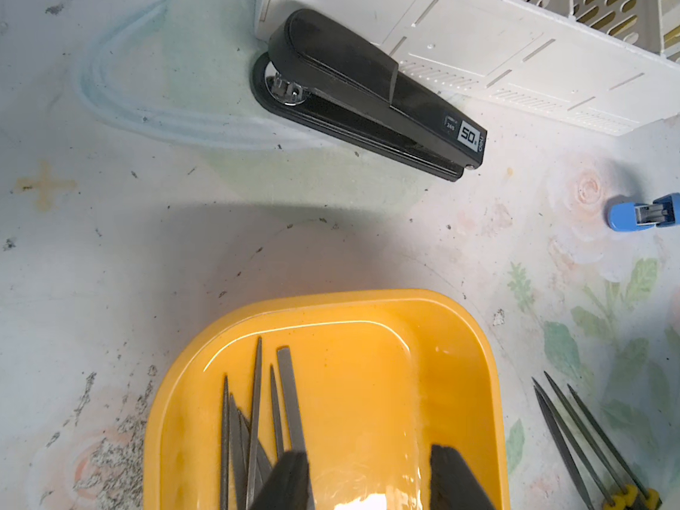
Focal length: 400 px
Figure out the distance from the fingertips to the black stapler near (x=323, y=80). 16.6 cm.
